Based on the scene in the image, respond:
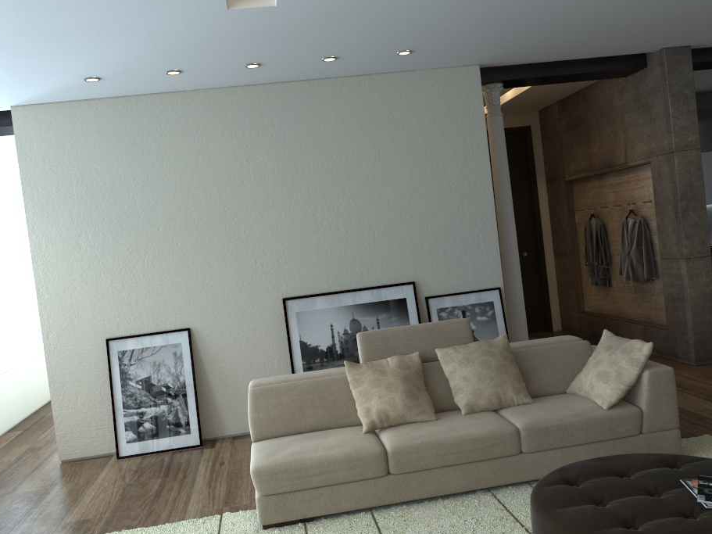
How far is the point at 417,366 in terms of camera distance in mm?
4538

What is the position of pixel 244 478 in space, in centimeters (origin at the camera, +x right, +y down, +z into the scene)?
(-79, 148, 486)

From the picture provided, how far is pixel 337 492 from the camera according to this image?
391cm

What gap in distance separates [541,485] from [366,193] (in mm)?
3452

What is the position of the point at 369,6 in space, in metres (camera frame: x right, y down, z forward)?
(0.08, -1.62, 4.31)

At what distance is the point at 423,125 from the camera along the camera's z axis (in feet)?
20.2

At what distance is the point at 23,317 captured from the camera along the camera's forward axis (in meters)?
8.18

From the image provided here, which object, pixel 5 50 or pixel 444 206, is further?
pixel 444 206

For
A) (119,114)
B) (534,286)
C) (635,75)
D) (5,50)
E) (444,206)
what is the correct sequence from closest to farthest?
(5,50)
(119,114)
(444,206)
(635,75)
(534,286)

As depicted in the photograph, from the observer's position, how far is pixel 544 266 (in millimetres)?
9410

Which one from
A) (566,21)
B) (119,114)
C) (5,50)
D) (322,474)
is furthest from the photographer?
(119,114)

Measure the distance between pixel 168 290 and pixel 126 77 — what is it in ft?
5.82

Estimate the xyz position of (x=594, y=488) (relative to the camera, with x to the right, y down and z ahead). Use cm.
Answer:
(105, 98, 307)

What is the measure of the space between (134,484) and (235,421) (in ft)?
3.84

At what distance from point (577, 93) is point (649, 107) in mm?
1495

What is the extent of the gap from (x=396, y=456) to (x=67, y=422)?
3.26 metres

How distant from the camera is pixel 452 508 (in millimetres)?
3866

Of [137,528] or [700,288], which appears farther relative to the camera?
[700,288]

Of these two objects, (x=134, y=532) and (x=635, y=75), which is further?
(x=635, y=75)

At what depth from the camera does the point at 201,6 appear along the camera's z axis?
3962mm

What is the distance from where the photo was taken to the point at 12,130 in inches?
242

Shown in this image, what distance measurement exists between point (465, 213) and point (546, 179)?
3580 mm

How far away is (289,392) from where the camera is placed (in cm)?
448
